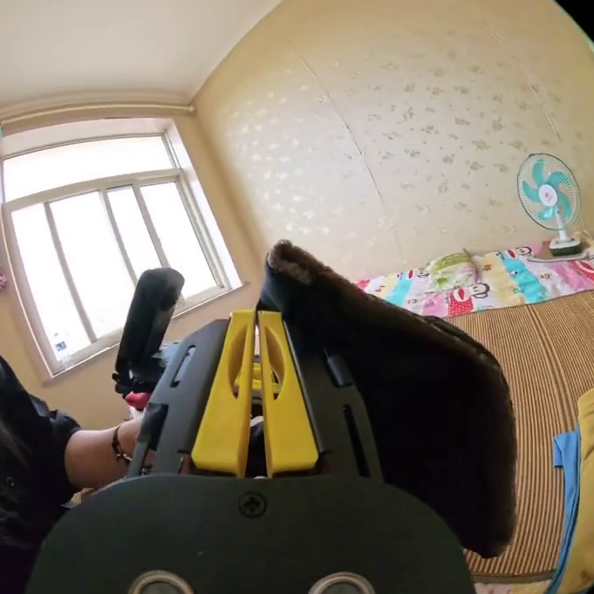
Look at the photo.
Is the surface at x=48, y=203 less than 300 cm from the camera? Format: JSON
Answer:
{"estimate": true}
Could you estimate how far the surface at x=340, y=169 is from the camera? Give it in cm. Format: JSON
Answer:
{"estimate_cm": 167.4}
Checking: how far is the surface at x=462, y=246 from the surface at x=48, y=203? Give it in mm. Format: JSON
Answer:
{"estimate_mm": 3079}
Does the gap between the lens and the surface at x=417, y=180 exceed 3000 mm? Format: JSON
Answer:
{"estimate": false}
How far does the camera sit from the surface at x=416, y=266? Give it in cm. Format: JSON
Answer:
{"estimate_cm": 162.5}
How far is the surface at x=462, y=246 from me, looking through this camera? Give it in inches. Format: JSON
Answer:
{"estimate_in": 55.0}
